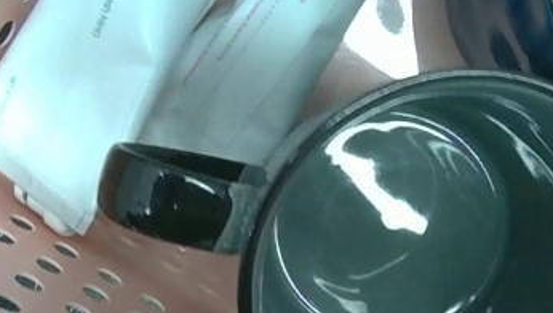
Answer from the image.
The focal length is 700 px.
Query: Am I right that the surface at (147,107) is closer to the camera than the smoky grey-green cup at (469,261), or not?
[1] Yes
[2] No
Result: 2
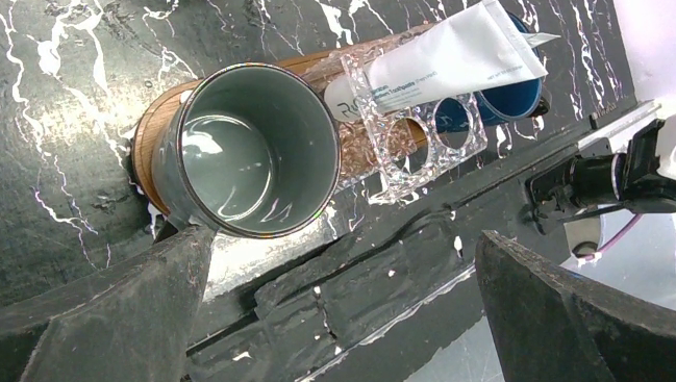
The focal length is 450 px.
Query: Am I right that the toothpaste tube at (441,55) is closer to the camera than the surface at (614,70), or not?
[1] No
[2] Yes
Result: 2
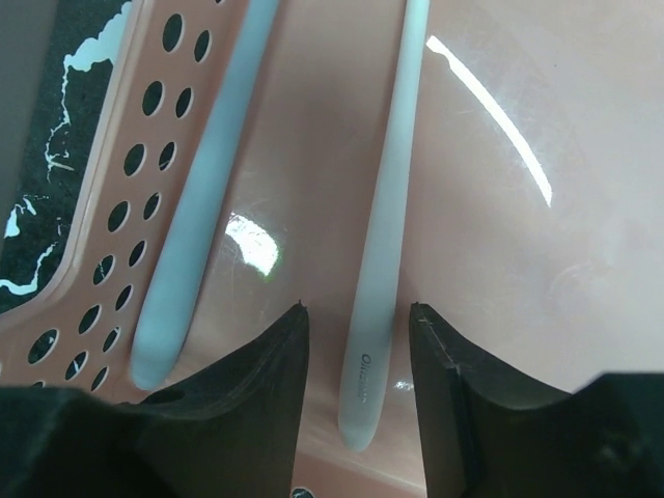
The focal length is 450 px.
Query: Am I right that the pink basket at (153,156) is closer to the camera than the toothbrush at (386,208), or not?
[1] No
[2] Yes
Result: 2
